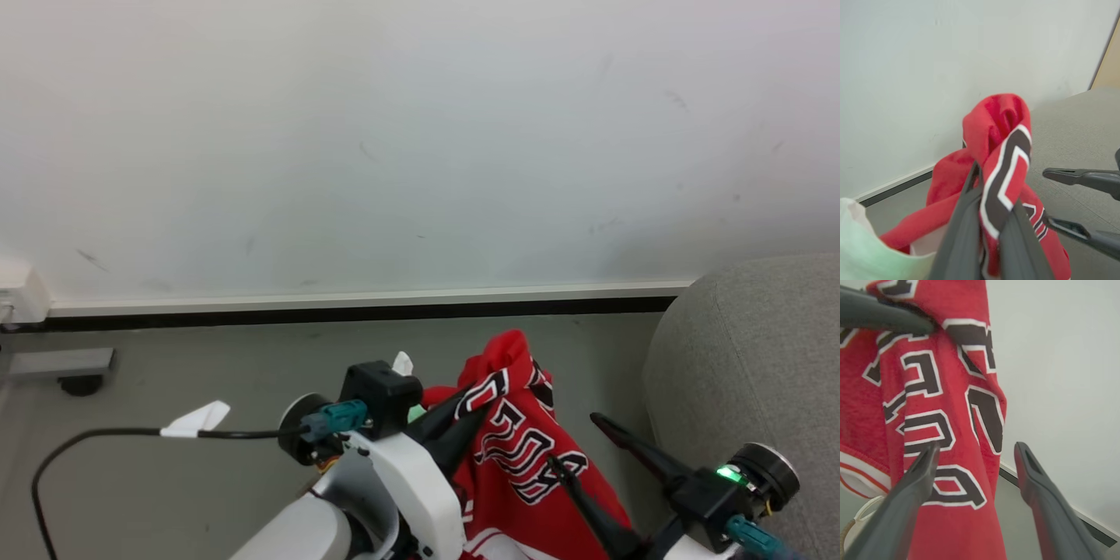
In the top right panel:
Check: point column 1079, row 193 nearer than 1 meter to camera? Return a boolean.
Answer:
true
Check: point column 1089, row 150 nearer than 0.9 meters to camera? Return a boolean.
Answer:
true
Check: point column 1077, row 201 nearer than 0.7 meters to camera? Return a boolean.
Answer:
true
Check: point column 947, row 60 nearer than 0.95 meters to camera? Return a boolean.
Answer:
true
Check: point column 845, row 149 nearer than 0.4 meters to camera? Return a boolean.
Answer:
false
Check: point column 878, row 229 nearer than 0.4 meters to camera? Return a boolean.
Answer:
false
